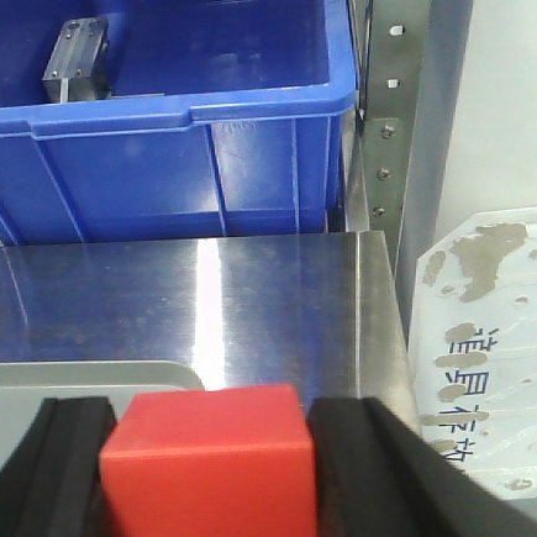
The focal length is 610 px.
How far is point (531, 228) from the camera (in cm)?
77.8
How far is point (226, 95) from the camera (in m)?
0.449
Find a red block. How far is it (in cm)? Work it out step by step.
Pixel: (210, 474)
Opposite edges: (108, 498), (314, 487)
Apparent span = sqrt((314 - 108)**2 + (498 - 487)**2) = 206 px
Actual span ~ 3.2 cm
Distance = focal length * actual span / apparent span = 610 * 3.2 / 206 = 9.5 cm
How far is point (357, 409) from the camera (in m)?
0.109
